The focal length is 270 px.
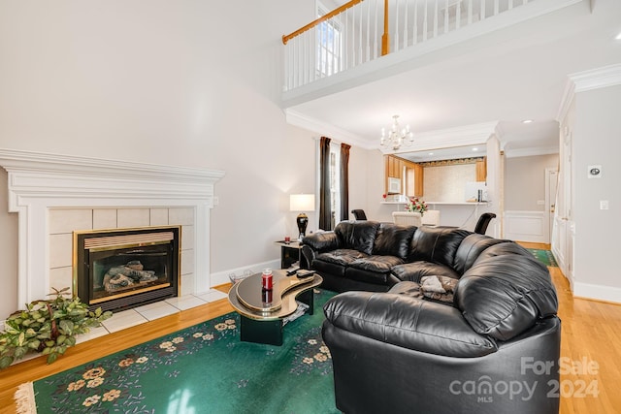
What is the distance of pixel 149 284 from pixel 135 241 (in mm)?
553

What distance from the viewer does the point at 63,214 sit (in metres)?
2.56

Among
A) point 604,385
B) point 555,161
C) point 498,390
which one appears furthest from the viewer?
point 555,161

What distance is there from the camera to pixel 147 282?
319 centimetres

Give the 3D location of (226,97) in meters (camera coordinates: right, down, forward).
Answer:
(-1.19, -1.56, 3.87)

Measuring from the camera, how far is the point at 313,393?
167 centimetres

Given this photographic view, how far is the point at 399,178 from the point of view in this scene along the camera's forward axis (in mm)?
7383

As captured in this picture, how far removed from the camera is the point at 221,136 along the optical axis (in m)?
3.82

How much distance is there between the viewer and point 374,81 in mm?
3643

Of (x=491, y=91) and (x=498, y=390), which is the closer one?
(x=498, y=390)

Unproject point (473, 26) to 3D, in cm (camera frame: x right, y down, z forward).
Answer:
(172, -191, 287)

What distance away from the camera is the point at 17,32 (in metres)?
2.31

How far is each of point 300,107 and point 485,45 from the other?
2732 millimetres

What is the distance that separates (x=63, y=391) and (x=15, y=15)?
2992 millimetres

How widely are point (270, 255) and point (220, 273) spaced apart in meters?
0.93

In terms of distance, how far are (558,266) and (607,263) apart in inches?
77.8

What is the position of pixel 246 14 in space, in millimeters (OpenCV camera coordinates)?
(-970, -2946, 4145)

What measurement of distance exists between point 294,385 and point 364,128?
16.9 ft

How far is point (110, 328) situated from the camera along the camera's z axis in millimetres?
2523

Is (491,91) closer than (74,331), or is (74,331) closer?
(74,331)

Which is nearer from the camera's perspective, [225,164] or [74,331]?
[74,331]

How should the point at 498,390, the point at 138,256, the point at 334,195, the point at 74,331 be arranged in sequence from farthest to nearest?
the point at 334,195, the point at 138,256, the point at 74,331, the point at 498,390

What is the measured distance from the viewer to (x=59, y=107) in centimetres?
253
